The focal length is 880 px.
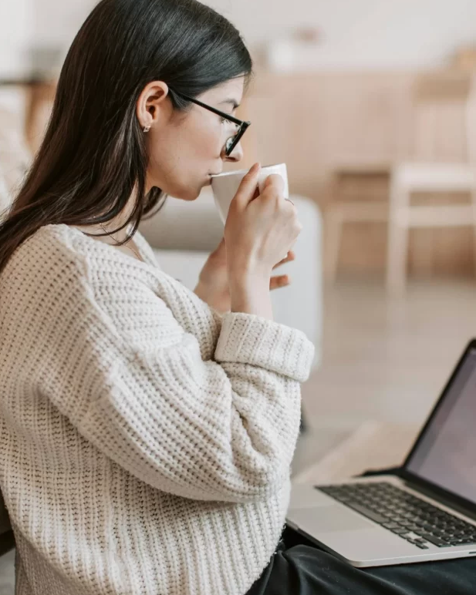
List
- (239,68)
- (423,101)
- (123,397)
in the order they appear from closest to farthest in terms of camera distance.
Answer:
(123,397) → (239,68) → (423,101)

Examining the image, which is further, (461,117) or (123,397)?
(461,117)

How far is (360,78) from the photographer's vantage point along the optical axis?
473cm

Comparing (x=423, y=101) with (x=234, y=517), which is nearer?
(x=234, y=517)

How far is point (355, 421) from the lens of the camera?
7.65ft

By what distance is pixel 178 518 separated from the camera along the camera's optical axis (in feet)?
2.85

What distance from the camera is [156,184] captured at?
3.14 feet

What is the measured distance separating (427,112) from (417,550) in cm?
403

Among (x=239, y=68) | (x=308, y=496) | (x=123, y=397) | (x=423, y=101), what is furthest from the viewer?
(x=423, y=101)

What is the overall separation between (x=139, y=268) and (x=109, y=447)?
17 centimetres

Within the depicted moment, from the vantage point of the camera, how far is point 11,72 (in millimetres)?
4756

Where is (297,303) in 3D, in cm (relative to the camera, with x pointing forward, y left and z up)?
(208, -14, -1)

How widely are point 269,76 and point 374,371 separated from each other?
2511mm

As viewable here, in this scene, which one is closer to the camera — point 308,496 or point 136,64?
point 136,64

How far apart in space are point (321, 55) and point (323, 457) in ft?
11.0

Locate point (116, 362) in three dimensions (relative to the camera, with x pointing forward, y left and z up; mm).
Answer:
(778, 107, -57)

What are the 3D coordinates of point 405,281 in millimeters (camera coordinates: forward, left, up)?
(4609, -878, 83)

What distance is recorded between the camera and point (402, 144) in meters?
4.77

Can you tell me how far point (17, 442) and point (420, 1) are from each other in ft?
14.6

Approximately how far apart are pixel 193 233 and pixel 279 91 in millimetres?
2958

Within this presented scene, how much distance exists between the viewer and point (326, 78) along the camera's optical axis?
4767 millimetres

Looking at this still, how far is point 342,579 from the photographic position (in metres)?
0.93

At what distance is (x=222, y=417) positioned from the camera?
0.81 metres
